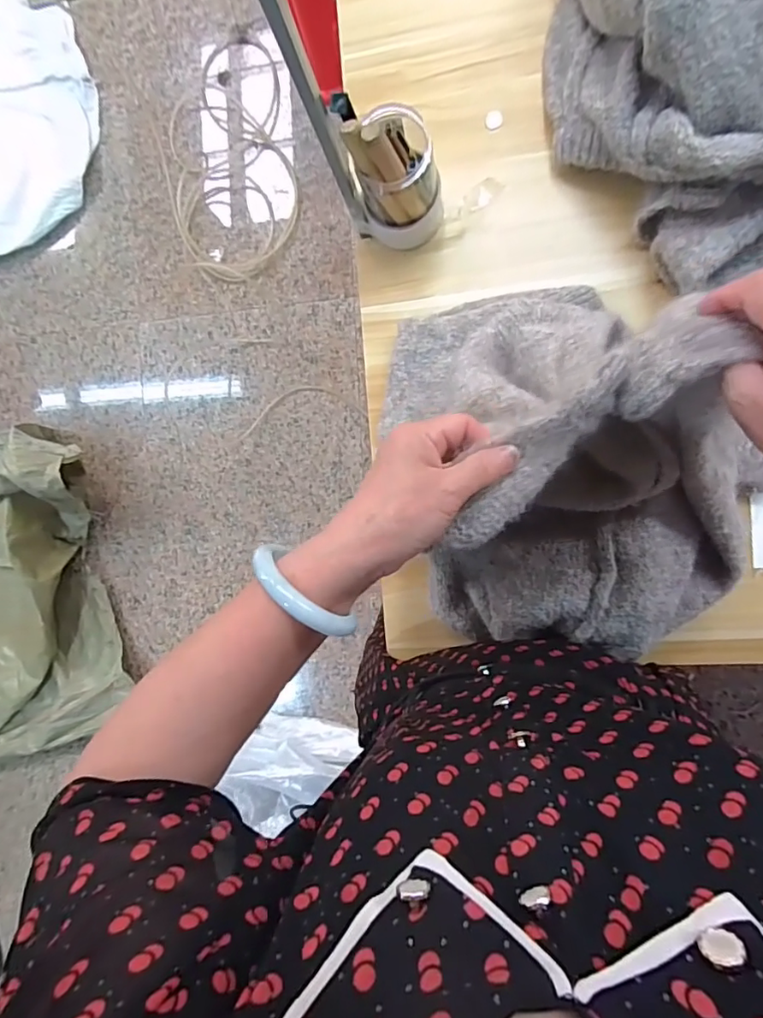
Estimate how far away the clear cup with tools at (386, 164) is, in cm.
49.8
